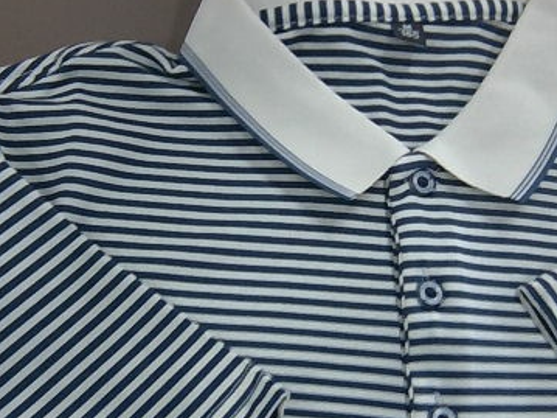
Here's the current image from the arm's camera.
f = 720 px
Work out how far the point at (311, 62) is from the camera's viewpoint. 32.9 centimeters
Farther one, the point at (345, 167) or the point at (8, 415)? The point at (345, 167)
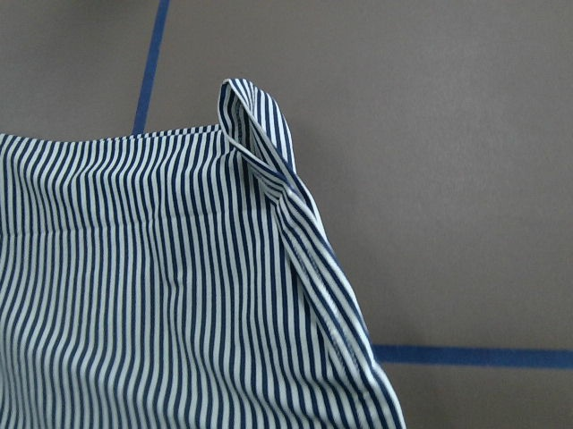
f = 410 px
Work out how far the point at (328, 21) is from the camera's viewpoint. 32.9 centimeters
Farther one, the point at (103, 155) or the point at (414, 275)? The point at (103, 155)
